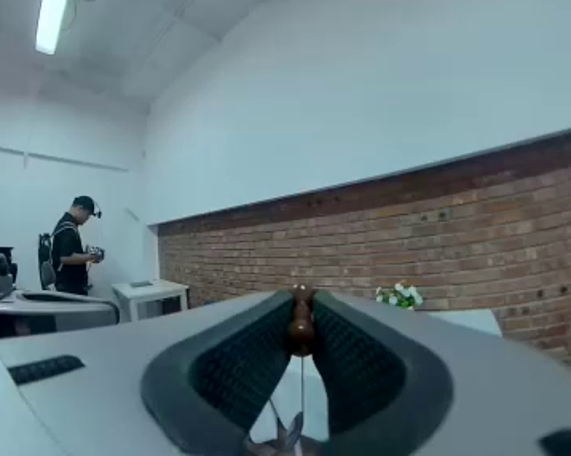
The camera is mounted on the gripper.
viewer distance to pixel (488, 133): 0.70 metres.
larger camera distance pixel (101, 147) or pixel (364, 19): Pixel (101, 147).
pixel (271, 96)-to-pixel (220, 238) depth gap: 0.61 metres.
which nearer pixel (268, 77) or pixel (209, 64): Pixel (268, 77).
